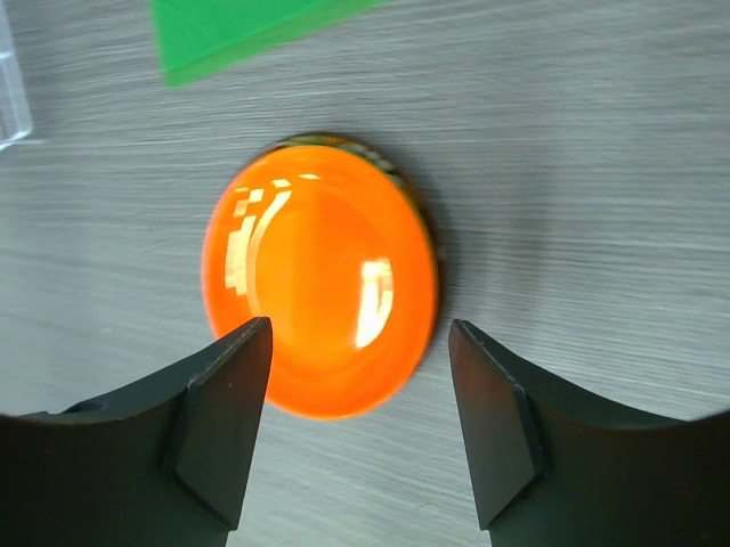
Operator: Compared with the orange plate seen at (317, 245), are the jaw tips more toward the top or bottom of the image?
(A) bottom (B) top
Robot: A
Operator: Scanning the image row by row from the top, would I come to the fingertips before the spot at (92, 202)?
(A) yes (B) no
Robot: B
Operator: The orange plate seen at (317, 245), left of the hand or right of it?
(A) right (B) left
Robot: B
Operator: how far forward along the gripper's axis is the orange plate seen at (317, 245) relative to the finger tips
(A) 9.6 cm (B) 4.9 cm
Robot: A
